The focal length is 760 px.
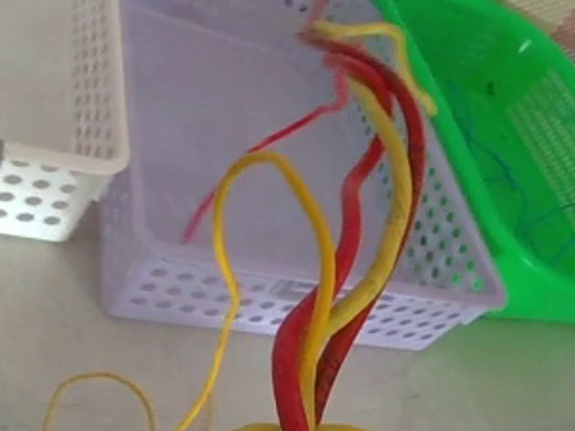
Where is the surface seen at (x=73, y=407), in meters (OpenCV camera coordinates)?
(-0.109, 0.097, 0.387)

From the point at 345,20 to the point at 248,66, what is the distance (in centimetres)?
10.4

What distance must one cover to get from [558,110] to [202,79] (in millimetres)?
396

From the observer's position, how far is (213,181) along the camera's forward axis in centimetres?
54.3

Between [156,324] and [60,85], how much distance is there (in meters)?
0.192

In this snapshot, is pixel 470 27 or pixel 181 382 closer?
pixel 181 382

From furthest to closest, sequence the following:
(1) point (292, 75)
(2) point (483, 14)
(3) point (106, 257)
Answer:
1. (2) point (483, 14)
2. (1) point (292, 75)
3. (3) point (106, 257)

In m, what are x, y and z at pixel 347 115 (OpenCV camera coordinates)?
(0.055, -0.091, 0.684)

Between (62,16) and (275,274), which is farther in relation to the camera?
(62,16)

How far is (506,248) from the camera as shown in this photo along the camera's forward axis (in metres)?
0.511

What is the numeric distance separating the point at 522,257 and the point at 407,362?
108 mm

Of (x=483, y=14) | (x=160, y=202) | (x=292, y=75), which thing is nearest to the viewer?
(x=160, y=202)

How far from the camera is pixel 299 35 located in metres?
0.679

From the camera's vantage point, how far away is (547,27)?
863 mm

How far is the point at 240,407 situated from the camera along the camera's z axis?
438 mm

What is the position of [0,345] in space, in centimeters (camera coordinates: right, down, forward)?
(-14.6, 6.6, 38.7)

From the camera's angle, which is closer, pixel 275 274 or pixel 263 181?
pixel 275 274

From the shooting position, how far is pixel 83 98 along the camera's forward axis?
1.584ft

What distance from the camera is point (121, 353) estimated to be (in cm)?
42.0

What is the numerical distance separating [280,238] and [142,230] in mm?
179

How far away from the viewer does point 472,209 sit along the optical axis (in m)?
0.533

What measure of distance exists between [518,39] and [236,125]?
1.239ft

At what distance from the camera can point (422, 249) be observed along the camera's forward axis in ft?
1.837
